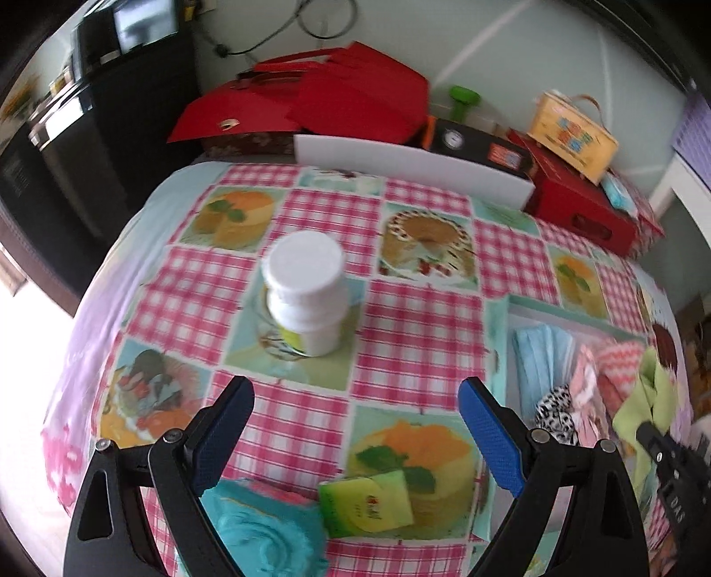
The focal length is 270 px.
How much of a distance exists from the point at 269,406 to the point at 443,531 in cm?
18.2

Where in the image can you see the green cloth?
(645, 409)

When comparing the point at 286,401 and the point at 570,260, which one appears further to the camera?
the point at 570,260

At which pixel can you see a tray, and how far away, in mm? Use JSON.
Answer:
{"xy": [500, 320], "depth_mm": 236}

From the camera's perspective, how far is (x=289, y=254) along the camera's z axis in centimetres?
15.9

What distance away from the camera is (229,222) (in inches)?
11.84

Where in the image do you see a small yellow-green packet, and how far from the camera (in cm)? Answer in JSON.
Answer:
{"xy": [369, 502], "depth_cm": 15.4}

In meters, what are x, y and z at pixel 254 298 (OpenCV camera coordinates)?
(-0.097, -0.006, 0.254)

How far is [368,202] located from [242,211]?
0.159 m

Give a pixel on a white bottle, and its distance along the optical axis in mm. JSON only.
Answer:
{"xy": [307, 291], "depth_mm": 148}

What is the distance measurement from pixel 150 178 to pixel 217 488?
637 mm

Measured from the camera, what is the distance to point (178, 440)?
2.48 inches

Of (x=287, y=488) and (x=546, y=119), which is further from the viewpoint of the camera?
(x=546, y=119)

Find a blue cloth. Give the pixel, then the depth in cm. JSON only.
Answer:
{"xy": [540, 355], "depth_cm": 21.4}

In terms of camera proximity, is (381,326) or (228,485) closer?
(228,485)

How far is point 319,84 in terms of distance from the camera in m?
0.300

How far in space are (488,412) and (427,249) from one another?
9.44 inches

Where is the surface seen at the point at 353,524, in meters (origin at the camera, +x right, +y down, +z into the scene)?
(0.000, 0.154, 0.146)

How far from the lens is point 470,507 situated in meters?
0.166

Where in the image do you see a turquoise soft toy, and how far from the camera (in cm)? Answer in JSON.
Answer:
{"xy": [262, 528], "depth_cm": 9.5}

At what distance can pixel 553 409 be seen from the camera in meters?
0.168

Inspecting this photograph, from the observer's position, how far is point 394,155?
0.371 m

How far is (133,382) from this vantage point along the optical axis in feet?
0.631
